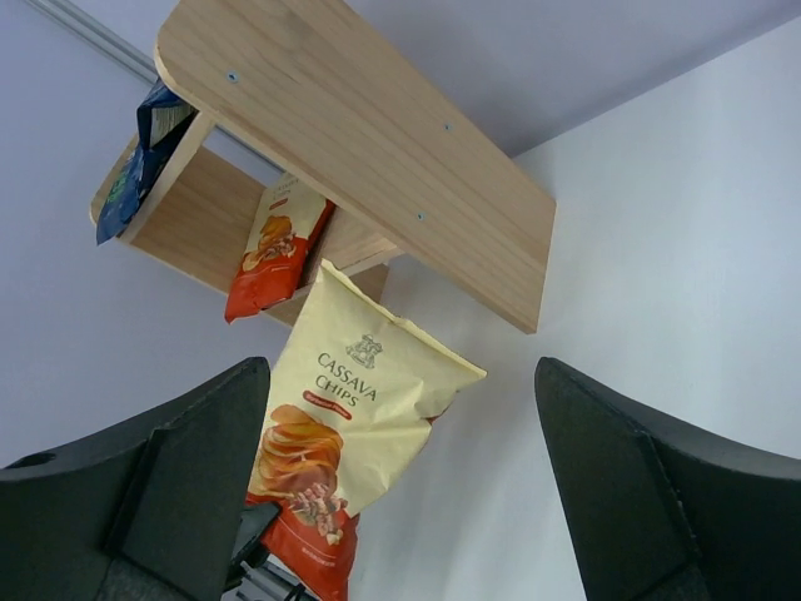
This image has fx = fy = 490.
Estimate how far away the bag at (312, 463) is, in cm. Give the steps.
Actual size ≈ 24.0 cm
Opposite edges: (264, 542), (403, 319)
Size in the image = √((403 - 264)² + (542 - 319)²) = 263 px
Distance = focal length × actual size / size in the image = 490 × 24.0 / 263 = 44.7 cm
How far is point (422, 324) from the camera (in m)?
0.790
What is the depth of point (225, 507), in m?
0.114
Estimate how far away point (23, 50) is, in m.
0.760
